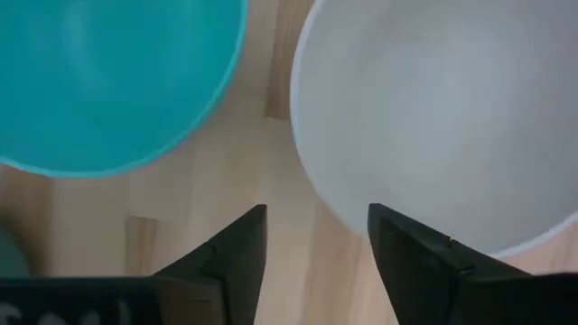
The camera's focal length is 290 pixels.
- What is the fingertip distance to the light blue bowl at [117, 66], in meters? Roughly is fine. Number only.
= 0.17
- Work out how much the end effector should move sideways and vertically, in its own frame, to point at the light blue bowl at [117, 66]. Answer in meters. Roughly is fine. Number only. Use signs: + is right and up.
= -0.12, 0.05
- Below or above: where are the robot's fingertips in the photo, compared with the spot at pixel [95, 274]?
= above
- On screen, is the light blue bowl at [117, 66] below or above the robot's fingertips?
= above
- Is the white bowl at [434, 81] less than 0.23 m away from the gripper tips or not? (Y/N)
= Y
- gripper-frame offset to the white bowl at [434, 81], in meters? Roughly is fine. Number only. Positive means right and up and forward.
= 0.09, 0.04, 0.11
